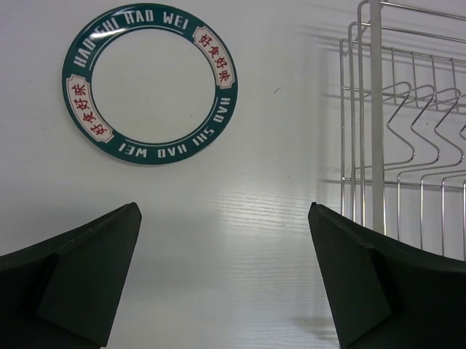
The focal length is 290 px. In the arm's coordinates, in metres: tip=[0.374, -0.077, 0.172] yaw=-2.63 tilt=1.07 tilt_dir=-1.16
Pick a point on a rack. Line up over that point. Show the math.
Rack: at (411, 185)
Where the gripper would land: (199, 220)
Error right in the picture ≈ 0.268 m
Error up in the picture ≈ 0.044 m
Picture right, in the arm's axes = (cos(yaw), sin(yaw)) = (cos(-2.63), sin(-2.63)) = (-0.872, -0.490)
Picture up, in the arm's axes = (-sin(yaw), cos(yaw)) = (0.490, -0.872)
Move = error right × picture right + error up × picture up = 0.268 × (-0.872, -0.490) + 0.044 × (0.490, -0.872) = (-0.212, -0.170) m
Target = tip + move = (0.374, -0.077) + (-0.212, -0.170) = (0.162, -0.247) m
Distance to move = √((-0.212)² + (-0.170)²) = 0.272 m
Lined up to begin with (within 0.02 m)? 0.272 ≥ 0.02, so no
